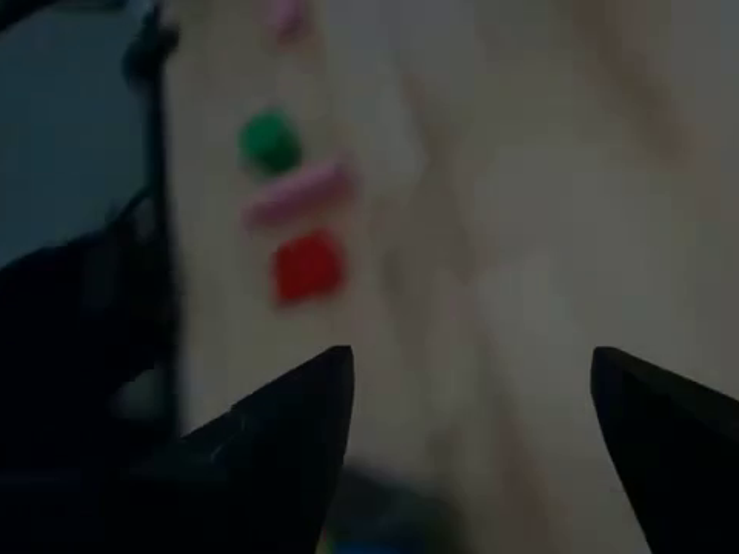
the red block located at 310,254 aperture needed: 4 cm.
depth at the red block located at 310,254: 31 cm.
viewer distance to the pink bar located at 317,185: 32 cm.
